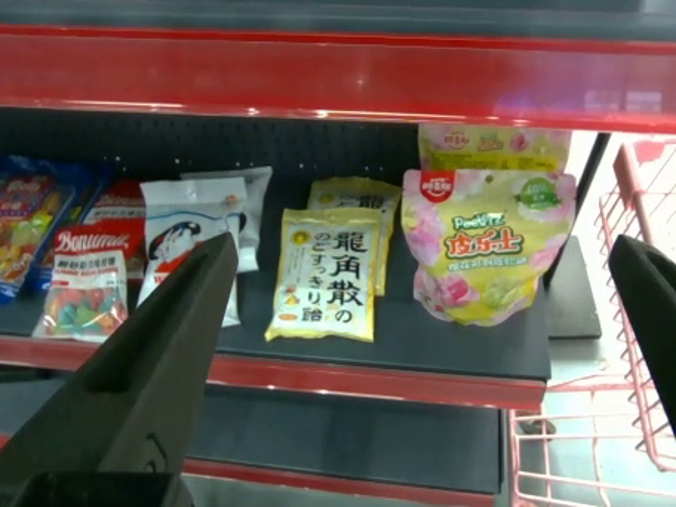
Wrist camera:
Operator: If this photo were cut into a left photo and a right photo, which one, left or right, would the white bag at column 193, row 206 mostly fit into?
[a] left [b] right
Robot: a
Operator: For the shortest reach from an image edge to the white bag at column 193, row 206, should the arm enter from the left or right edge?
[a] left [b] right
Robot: a
